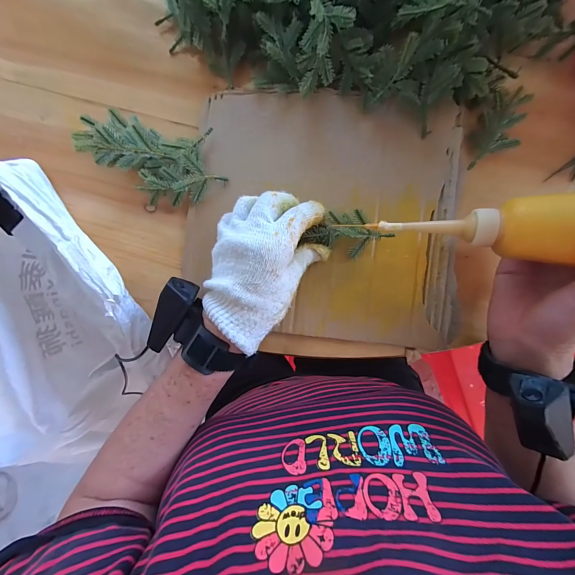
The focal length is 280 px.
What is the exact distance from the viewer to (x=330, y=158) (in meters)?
0.29

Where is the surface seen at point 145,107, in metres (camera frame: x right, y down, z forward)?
(-0.164, -0.209, 0.325)

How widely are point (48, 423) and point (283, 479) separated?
0.44 m

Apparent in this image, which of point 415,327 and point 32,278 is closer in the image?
point 415,327

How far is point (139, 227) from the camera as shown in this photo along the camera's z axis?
31.5 centimetres

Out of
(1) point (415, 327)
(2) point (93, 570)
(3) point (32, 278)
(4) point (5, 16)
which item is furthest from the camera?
(3) point (32, 278)

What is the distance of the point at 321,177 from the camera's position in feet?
0.95

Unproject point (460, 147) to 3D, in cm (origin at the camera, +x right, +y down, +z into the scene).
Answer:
(17.4, -14.1, 27.9)

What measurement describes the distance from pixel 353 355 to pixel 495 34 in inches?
13.22

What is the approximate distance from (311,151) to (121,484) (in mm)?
355

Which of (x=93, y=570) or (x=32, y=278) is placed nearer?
(x=93, y=570)

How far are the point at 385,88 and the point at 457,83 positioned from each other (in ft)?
0.22

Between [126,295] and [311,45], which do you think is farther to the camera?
[126,295]

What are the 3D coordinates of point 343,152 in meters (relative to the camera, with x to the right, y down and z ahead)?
(0.058, -0.139, 0.286)

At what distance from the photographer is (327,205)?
0.29 meters

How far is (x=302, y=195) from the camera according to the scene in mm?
295

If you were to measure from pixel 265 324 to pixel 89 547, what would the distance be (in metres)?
0.19

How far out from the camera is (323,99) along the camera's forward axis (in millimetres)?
287

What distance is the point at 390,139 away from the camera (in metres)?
0.28

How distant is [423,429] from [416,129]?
28.3 centimetres

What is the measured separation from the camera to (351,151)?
285 mm

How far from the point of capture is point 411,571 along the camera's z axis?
0.484 feet

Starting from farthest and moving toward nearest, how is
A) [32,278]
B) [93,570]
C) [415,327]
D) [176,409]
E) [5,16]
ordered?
[32,278] → [5,16] → [415,327] → [176,409] → [93,570]
